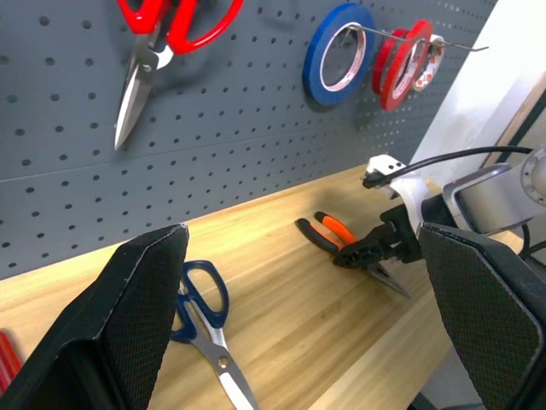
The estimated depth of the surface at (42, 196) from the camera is 27.3cm.
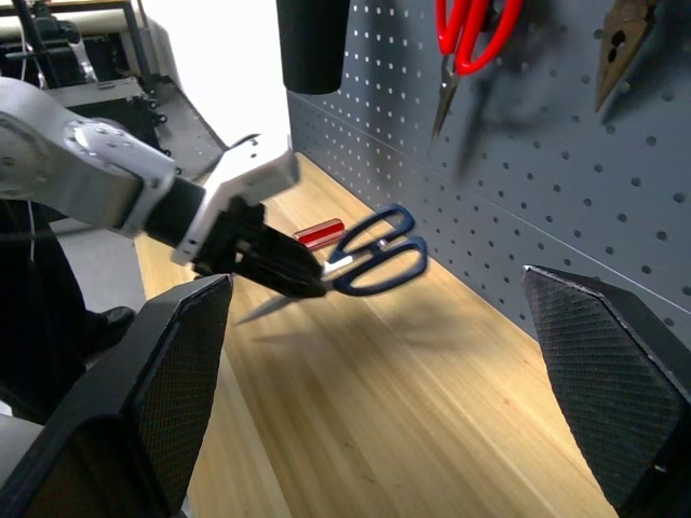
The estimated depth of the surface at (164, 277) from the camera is 48.0cm.
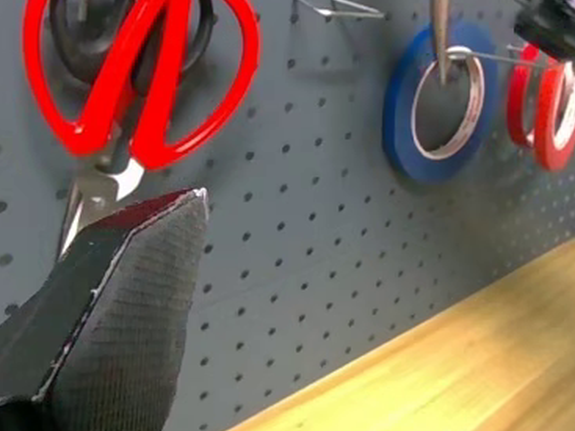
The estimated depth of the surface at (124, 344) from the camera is 7.7cm.
